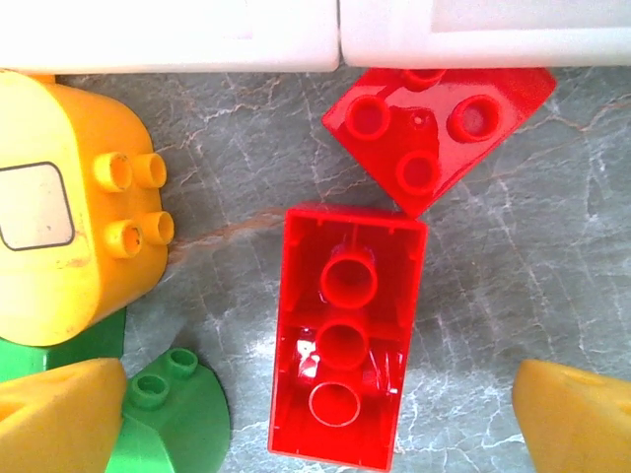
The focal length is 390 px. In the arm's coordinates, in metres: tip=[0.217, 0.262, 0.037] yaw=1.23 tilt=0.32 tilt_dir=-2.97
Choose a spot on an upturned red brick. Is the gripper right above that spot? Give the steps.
Upturned red brick: pixel (344, 346)
Spot straight below the gripper: (321, 378)
Gap right in the image ~ 0.006 m
Gap up in the image ~ 0.011 m
Image right, in the arm's axes = (cos(yaw), sin(yaw)) = (cos(1.23), sin(1.23)) = (0.334, 0.942)
Image up, in the arm's axes = (-sin(yaw), cos(yaw)) = (-0.942, 0.334)
Move = gap right * image right + gap up * image up = 0.006 * (0.334, 0.942) + 0.011 * (-0.942, 0.334) = (-0.008, 0.009) m
New position = tip + move = (0.217, 0.262) + (-0.008, 0.009) = (0.209, 0.271) m
Distance to move = sqrt((-0.008)**2 + 0.009**2) = 0.012 m
Lined up (within 0.02 m)? 0.012 < 0.02, so yes
